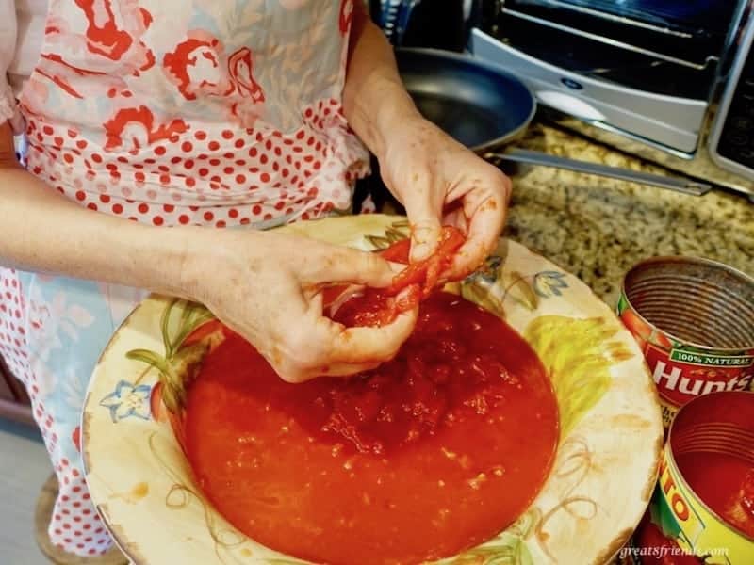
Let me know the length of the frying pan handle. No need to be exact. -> About 186 mm.
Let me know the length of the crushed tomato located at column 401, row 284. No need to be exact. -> About 98 mm.
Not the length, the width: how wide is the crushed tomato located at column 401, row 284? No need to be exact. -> About 42 mm.
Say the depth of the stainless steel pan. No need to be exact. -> About 1061 mm.
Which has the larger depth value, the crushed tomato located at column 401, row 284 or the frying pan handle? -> The frying pan handle.
